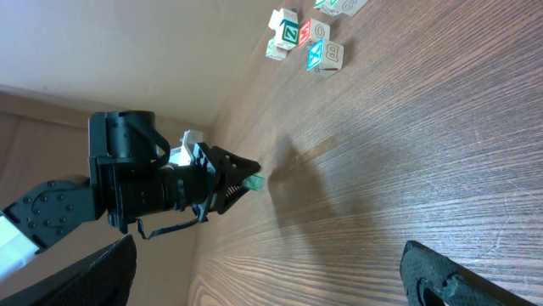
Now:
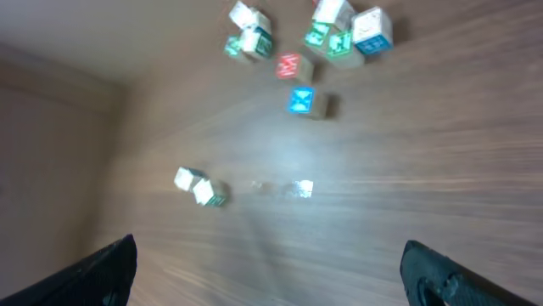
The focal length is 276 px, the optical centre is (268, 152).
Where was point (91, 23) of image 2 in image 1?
[176, 74]
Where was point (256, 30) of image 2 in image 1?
[282, 22]
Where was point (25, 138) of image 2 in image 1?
hidden
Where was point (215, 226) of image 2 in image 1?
[269, 211]
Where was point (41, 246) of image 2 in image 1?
[154, 267]
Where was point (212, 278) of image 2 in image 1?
[268, 263]
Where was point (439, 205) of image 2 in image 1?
[464, 88]
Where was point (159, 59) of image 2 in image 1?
[229, 93]
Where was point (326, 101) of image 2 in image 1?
[344, 49]
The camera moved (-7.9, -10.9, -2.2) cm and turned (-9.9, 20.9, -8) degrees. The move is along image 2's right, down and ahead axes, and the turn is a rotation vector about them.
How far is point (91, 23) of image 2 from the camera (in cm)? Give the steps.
In image 1: (176, 74)
Lens distortion: small
Corrected for the turn = (176, 74) rotated by (9.9, -20.9, 8) degrees = (48, -31)
Shift in y = -31 − 23 = -54 px
Pixels from centre = -31 − 152 = -183 px
Depth = (focal length × move down − pixels from centre × move ahead) ÷ shift = (276 × (-10.9) − (-183) × (-2.2)) ÷ (-54) = (-3008.4 − 402.6) ÷ (-54) = -3411 ÷ (-54) = 63.2 cm
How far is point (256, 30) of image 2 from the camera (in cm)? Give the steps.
In image 1: (282, 22)
Lens distortion: small
Corrected for the turn = (282, 22) rotated by (9.9, -20.9, 8) degrees = (199, -53)
Shift in y = -53 − 30 = -83 px
Pixels from centre = -53 − 152 = -205 px
Depth = (focal length × move down − pixels from centre × move ahead) ÷ shift = (276 × (-10.9) − (-205) × (-2.2)) ÷ (-83) = (-3008.4 − 451) ÷ (-83) = -3459.4 ÷ (-83) = 41.7 cm
